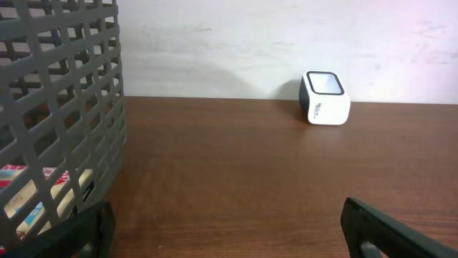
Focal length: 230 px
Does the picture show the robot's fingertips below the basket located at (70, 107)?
yes
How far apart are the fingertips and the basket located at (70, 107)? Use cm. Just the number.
17.3
